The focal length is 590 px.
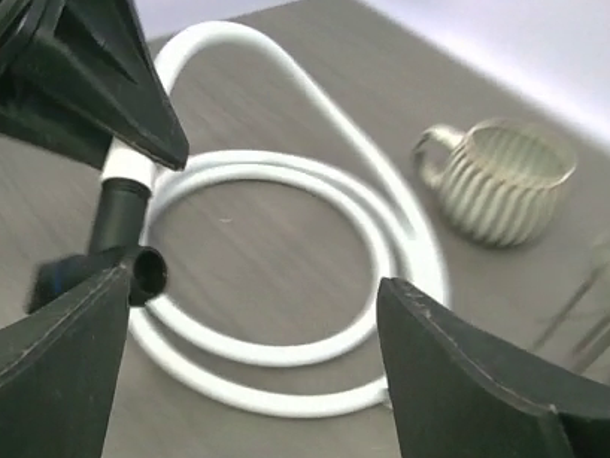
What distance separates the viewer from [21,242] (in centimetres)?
43.9

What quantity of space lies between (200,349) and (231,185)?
0.17 metres

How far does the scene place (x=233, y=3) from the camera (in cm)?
81.1

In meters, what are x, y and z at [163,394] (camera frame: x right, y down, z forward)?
(-0.092, 0.107, 0.372)

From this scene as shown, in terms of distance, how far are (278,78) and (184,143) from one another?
42.8 cm

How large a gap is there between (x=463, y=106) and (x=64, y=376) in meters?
0.63

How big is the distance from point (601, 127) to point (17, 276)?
2.037 feet

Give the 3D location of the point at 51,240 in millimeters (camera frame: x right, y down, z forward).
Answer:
(-199, 9, 444)

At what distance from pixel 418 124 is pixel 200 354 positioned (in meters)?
0.36

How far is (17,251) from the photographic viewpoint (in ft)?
1.42

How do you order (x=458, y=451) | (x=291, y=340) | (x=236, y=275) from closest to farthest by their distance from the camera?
(x=458, y=451) < (x=291, y=340) < (x=236, y=275)

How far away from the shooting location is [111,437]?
348 millimetres

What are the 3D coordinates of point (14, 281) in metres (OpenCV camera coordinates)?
(-0.214, 0.039, 0.413)

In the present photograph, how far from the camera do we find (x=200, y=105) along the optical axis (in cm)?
59.8

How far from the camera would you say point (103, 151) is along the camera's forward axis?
24.5 cm

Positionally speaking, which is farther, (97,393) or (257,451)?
(257,451)

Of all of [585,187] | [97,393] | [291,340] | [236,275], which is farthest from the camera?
[585,187]

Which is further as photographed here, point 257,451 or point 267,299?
point 267,299

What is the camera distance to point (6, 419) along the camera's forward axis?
0.08m

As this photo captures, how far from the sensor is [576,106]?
0.69 m

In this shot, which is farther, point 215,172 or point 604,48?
point 604,48

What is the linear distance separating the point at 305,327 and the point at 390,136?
262mm

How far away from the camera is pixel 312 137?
1.926 feet
